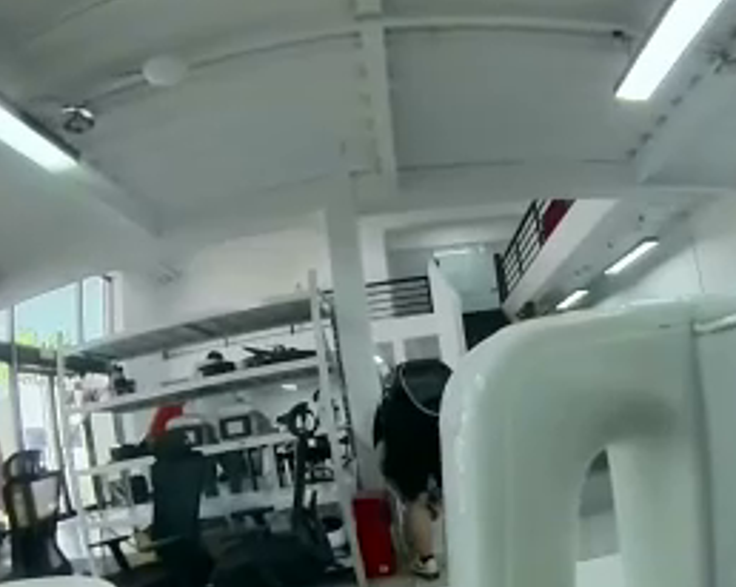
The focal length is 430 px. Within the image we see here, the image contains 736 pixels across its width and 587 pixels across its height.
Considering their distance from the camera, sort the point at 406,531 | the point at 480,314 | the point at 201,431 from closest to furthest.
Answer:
the point at 406,531 < the point at 201,431 < the point at 480,314

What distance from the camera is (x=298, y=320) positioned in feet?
9.939

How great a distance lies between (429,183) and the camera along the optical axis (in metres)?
3.207

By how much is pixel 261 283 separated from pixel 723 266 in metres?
5.510

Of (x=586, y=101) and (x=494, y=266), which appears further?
(x=494, y=266)

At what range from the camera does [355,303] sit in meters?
3.038

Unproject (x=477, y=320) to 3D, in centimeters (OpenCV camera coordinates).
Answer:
(167.7, 38.1, 664.1)

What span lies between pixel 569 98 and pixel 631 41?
1.727 feet

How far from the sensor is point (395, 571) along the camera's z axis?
2228 mm

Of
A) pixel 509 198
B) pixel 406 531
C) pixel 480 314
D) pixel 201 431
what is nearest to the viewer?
pixel 406 531

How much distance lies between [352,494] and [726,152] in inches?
147.46

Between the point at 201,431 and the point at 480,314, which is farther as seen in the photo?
the point at 480,314

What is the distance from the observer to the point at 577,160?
3.082m

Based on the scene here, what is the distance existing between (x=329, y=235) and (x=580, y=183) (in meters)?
1.863

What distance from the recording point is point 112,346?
291.5cm

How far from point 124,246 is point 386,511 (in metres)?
2.730

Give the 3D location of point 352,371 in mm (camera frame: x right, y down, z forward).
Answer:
(-113, 508, 2893)

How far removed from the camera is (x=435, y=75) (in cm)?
235.2

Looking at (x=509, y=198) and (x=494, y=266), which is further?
(x=494, y=266)

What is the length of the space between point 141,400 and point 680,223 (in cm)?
486.9

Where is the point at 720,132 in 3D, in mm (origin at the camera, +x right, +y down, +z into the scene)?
(2339, -1352, 2491)

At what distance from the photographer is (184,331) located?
2.909 meters

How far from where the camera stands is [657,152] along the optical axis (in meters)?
2.683
